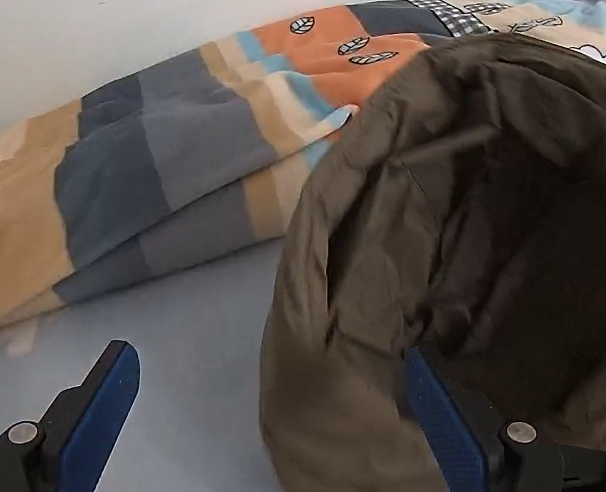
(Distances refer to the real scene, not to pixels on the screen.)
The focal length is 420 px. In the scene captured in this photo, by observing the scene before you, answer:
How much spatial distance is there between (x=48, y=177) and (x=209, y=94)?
21.0 cm

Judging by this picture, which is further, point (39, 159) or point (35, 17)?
point (35, 17)

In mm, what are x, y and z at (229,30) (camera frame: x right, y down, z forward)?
(-133, -405, 706)

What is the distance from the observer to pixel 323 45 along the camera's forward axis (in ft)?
1.710

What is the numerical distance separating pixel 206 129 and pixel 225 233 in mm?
108

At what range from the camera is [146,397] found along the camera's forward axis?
324 millimetres

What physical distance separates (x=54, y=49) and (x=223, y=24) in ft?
1.068

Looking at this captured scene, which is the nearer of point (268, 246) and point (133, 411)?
point (133, 411)

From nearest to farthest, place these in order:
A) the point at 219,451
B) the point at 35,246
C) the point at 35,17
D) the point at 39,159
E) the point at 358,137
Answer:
the point at 358,137 < the point at 219,451 < the point at 35,246 < the point at 39,159 < the point at 35,17

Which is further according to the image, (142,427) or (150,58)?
(150,58)

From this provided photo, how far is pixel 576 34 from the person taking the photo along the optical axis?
44.9 centimetres

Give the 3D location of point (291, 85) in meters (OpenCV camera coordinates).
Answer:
(-0.012, -0.179, 0.445)

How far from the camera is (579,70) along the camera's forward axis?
0.478 ft

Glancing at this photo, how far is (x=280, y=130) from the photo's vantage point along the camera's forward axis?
0.411 metres

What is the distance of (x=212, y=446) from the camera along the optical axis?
0.287 metres

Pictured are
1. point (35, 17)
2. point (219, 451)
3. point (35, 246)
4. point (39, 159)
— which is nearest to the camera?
point (219, 451)

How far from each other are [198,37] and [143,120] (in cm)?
35.9

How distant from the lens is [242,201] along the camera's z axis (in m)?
0.394

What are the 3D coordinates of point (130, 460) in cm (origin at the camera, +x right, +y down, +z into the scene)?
(-13.3, 17.1, 28.0)

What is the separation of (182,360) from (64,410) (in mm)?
288

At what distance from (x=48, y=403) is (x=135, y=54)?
0.622m

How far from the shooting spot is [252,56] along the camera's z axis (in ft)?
1.971

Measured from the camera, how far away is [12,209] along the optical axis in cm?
35.6
